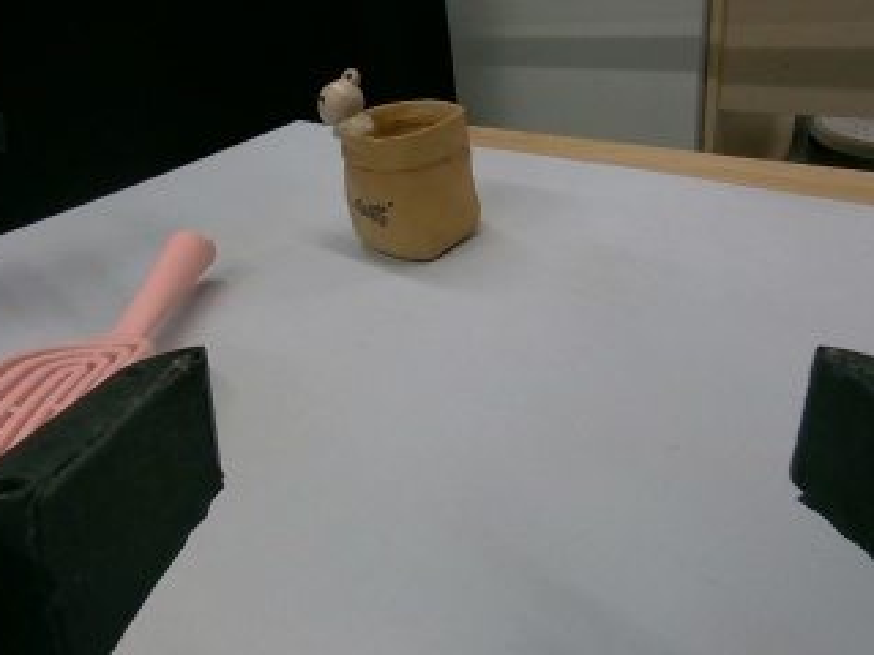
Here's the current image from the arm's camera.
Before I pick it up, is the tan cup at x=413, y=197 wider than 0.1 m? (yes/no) No.
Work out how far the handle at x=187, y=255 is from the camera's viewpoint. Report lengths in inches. About 13.9 in from the camera.
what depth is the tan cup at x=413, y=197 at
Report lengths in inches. Estimated at 13.1 in.
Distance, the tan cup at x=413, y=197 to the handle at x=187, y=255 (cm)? I get 14.1 cm.
